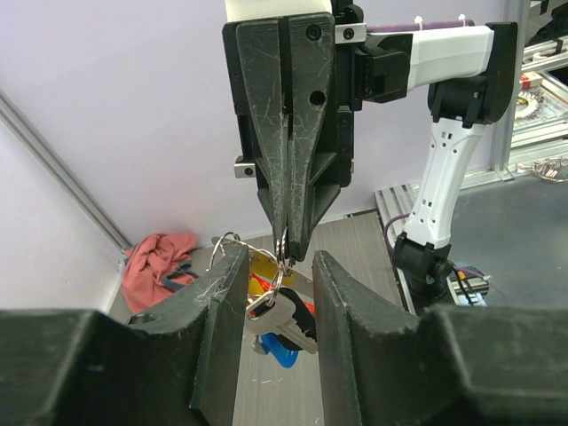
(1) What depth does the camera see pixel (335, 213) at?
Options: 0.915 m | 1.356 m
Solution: 0.915 m
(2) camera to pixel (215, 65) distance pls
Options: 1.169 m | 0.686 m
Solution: 0.686 m
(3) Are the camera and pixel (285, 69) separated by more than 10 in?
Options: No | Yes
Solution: No
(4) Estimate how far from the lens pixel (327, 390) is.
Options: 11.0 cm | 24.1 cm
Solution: 11.0 cm
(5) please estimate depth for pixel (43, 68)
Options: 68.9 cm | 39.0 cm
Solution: 68.9 cm
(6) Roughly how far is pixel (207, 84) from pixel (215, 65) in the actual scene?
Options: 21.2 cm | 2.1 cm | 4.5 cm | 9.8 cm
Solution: 4.5 cm
